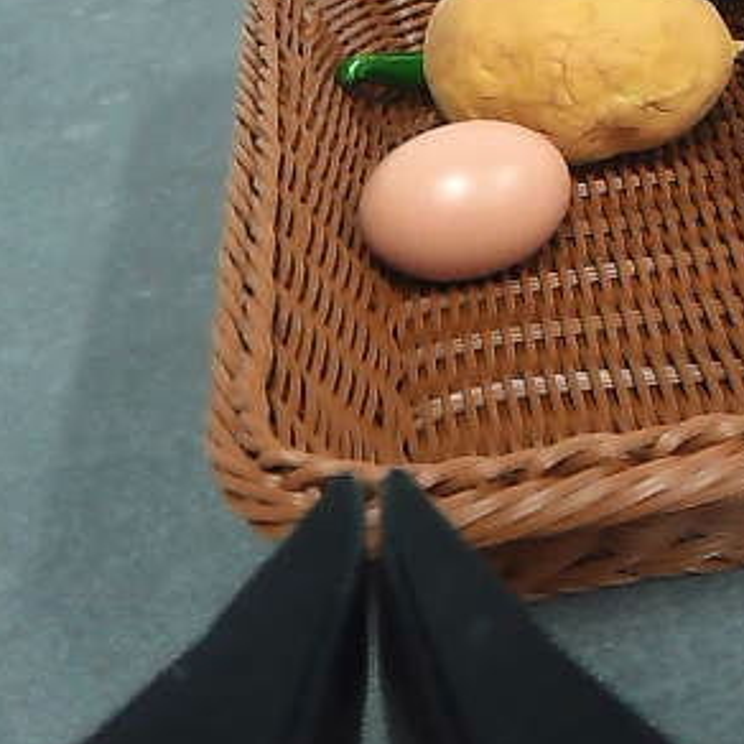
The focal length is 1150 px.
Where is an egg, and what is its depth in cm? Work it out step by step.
Pixel: (465, 200)
Edge pixels: (362, 234), (568, 165)
Apparent size = √((568 − 362)² + (234 − 165)²) = 217 px
Actual size ≈ 6.0 cm
Distance = focal length × actual size / apparent size = 1150 × 6.0 / 217 = 31.8 cm
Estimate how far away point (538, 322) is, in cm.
31.1
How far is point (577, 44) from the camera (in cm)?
33.1
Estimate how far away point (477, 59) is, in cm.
34.4
